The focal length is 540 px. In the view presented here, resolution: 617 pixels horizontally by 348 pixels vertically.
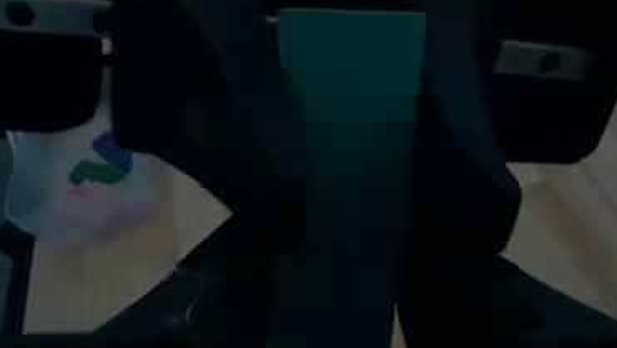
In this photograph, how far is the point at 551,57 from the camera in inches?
5.97

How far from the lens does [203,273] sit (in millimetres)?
74

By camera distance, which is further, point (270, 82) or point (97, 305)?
point (97, 305)

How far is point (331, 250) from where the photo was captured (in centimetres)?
9.7

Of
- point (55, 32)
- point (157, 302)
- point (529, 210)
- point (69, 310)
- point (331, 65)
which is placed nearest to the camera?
point (157, 302)

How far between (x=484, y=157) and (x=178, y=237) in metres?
0.451

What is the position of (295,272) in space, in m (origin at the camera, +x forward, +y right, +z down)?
(0.098, -0.002, 0.017)

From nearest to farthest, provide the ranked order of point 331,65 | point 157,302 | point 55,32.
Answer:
point 157,302 < point 331,65 < point 55,32

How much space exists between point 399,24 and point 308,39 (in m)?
0.015

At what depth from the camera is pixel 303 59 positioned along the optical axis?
8.6 centimetres

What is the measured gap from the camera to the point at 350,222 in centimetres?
9.6

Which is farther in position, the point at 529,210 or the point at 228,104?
the point at 529,210

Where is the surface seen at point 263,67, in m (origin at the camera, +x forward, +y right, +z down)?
(0.083, -0.007, -0.017)

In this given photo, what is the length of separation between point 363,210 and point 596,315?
0.039 metres

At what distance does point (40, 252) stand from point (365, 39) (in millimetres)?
526

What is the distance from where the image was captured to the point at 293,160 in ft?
0.234

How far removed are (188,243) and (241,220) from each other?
42.9 cm

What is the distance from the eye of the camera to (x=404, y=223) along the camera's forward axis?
9.6 centimetres

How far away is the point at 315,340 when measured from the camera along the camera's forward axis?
0.337ft

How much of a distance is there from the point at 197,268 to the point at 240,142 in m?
0.019

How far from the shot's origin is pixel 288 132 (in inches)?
2.92

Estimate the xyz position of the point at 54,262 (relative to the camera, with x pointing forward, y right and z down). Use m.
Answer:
(0.514, -0.245, 0.085)

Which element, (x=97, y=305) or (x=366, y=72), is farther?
(x=97, y=305)
